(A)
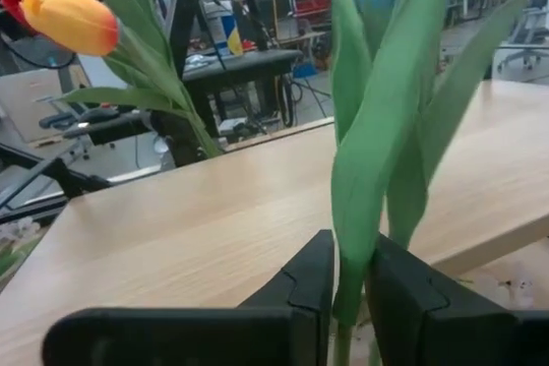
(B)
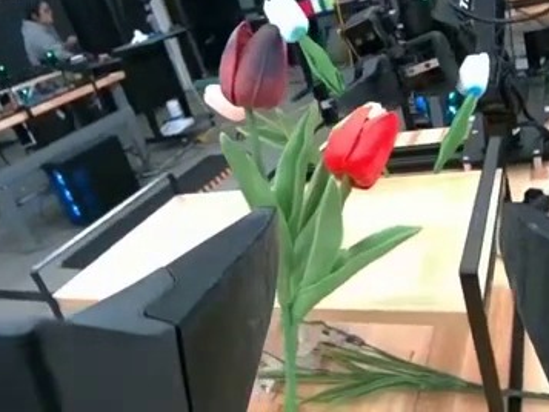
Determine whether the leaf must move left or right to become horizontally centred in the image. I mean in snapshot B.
left

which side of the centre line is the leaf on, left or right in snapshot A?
right

